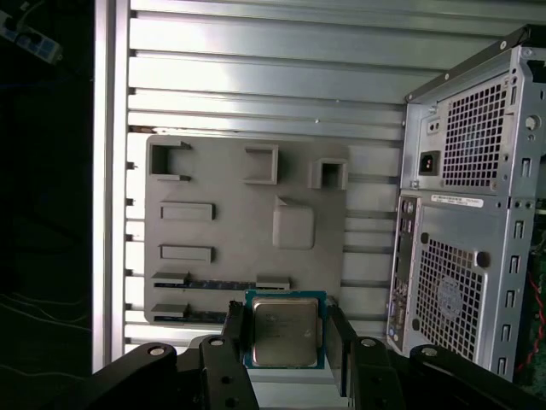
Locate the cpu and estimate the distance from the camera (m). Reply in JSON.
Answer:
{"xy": [283, 328], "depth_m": 0.154}

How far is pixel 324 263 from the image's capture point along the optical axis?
14.81 inches

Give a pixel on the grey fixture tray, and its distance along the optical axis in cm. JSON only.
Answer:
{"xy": [214, 231], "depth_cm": 36.9}

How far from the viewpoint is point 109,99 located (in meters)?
0.362

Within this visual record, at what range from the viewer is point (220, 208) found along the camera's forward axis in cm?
36.7

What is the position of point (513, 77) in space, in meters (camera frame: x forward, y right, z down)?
(0.206, 0.149, -0.083)

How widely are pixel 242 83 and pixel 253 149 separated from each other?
83 millimetres

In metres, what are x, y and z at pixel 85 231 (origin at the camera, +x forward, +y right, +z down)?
(1.198, -0.662, 0.070)

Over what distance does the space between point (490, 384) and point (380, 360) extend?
1.11 inches

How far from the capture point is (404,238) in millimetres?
348

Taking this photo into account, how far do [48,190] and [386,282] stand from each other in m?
1.223

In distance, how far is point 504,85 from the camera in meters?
0.231

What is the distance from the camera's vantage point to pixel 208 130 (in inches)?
14.48

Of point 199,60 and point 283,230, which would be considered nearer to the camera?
point 283,230

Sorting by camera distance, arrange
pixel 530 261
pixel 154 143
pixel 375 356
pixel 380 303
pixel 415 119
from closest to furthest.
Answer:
pixel 375 356, pixel 530 261, pixel 154 143, pixel 415 119, pixel 380 303

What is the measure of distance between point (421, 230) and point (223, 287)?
207 mm

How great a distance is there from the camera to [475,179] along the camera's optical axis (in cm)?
25.8

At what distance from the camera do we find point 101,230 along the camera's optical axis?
0.372 m

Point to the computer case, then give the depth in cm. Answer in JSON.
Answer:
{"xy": [465, 222], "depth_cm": 24.7}

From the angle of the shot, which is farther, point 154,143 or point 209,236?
point 209,236
